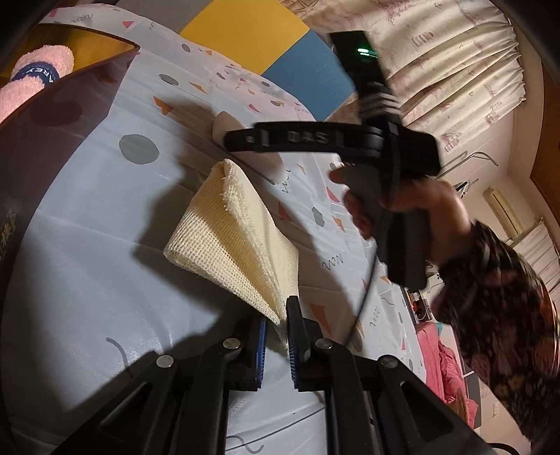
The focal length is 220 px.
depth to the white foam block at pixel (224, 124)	0.191 m
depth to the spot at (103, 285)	0.064 m
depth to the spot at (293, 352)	0.074 m
